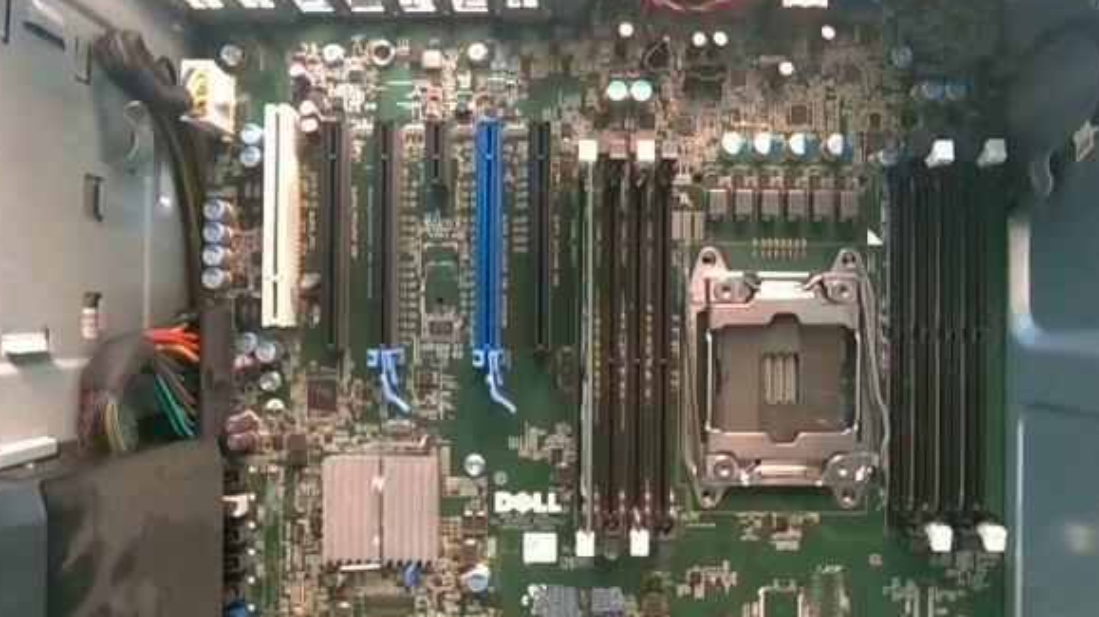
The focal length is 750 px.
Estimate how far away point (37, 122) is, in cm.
21.6
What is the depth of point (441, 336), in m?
0.30
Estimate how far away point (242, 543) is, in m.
0.30
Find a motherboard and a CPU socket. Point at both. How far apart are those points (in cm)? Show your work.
Motherboard: pixel (617, 299), depth ≈ 29.8 cm
CPU socket: pixel (773, 350), depth ≈ 29.6 cm
Difference in the image plane ≈ 6.5 cm
Depth difference = 29.8 - 29.6 = 0.2 cm
Straight-line distance = sqrt(difference in the image plane^2 + depth difference^2) = sqrt(6.5^2 + 0.2^2) = 6.5 cm
